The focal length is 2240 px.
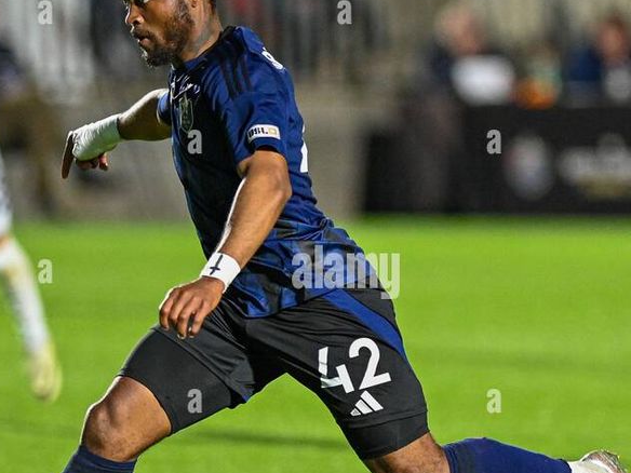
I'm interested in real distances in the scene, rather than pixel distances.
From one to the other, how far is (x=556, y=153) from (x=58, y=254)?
244 inches

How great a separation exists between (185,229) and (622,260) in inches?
199

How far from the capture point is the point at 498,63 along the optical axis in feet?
79.4

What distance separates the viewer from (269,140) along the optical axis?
5.65m

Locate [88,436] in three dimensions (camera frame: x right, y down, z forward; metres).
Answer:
(-0.59, 0.52, 5.79)

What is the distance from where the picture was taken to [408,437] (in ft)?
19.5

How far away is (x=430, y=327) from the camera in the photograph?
14838mm

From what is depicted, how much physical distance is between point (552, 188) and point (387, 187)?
180cm

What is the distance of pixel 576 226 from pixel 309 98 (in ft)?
11.2

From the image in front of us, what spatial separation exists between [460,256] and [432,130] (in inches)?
156

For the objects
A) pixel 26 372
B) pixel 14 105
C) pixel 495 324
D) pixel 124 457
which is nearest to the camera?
pixel 124 457

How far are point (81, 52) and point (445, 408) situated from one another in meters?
13.3

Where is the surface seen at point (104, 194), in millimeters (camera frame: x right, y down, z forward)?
(-2227, -438, 23689)

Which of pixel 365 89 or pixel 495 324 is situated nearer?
pixel 495 324

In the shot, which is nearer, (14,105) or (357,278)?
(357,278)

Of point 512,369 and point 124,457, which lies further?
point 512,369

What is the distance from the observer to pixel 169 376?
5.81 meters

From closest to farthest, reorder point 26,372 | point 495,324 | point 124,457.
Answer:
point 124,457 → point 26,372 → point 495,324

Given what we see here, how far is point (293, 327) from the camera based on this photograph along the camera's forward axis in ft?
19.4

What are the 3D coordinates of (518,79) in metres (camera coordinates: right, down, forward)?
(2.24, -1.73, 24.79)

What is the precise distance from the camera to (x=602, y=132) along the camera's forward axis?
2308 centimetres

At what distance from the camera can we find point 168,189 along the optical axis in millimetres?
23604

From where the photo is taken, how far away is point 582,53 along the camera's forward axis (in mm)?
24740
